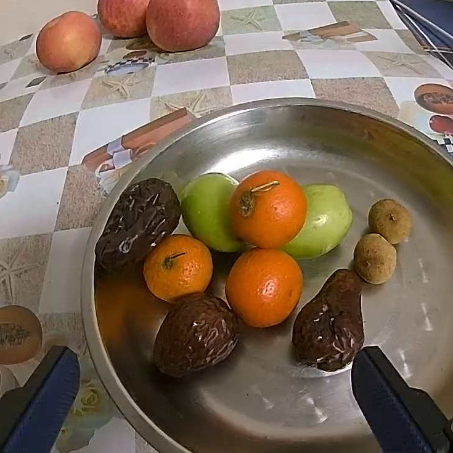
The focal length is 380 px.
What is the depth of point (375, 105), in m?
0.266
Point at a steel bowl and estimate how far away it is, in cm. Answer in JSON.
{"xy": [264, 426], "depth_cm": 16.9}
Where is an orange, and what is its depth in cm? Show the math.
Pixel: (264, 285)
Endpoints: (246, 322), (281, 251)
Apparent size = sqrt((281 - 246)^2 + (322 - 251)^2) = 79 px
Physical size ≈ 3.8 cm
Distance = focal length * physical size / apparent size = 380 * 3.8 / 79 = 18.3 cm
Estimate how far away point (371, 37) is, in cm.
34.0
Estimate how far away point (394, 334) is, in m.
0.184
